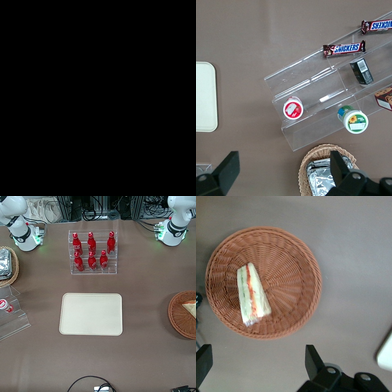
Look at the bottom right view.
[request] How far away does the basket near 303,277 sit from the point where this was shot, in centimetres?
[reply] 42.2 centimetres
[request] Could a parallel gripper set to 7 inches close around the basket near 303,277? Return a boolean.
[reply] false
